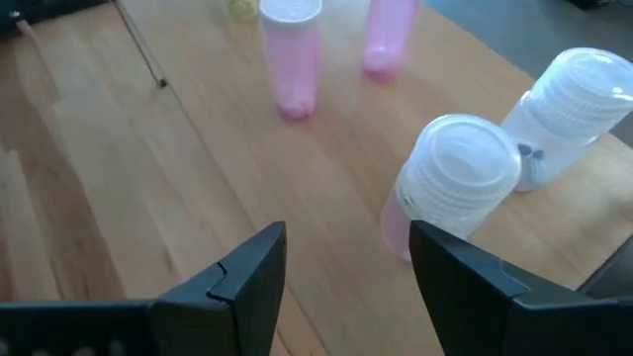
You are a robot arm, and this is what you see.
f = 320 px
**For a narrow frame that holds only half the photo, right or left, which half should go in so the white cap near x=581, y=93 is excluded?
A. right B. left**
B

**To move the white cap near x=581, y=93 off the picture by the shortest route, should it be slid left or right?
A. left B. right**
B

